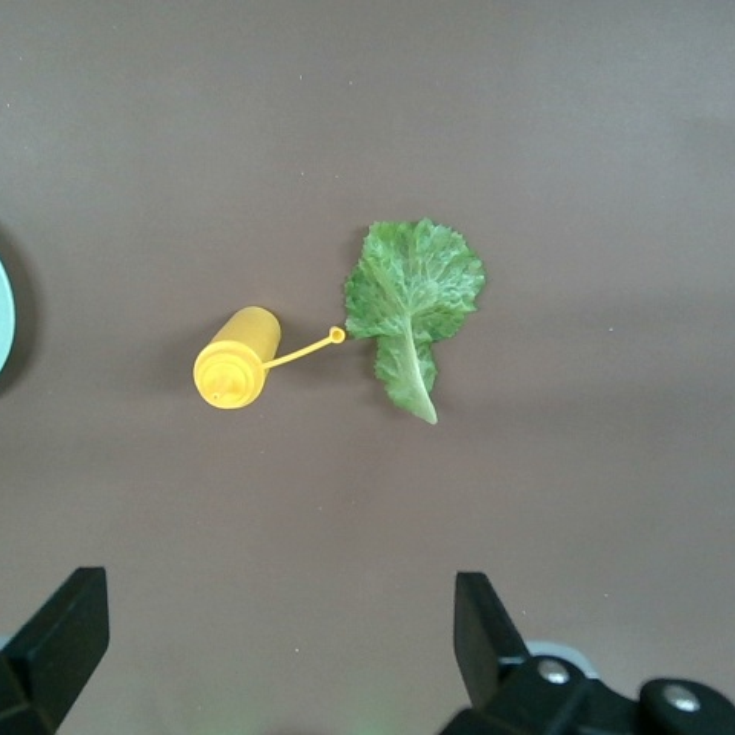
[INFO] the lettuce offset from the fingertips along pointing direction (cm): 35
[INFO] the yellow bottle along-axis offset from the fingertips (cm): 22
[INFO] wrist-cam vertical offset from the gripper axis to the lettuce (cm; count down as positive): -9
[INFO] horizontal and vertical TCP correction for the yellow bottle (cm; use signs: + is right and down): [-5, -4]
